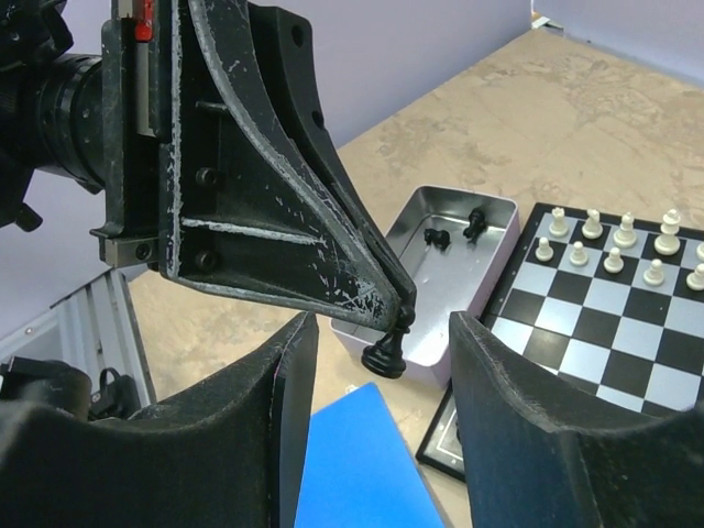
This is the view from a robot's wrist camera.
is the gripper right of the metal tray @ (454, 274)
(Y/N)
N
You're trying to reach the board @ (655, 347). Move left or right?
My answer: right.
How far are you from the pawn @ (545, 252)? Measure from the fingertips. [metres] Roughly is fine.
I'd put it at 0.33 m.
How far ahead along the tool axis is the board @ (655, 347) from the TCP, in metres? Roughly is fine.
That'd be 0.10 m.
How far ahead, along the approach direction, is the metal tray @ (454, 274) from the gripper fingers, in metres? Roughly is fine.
Close to 0.22 m.
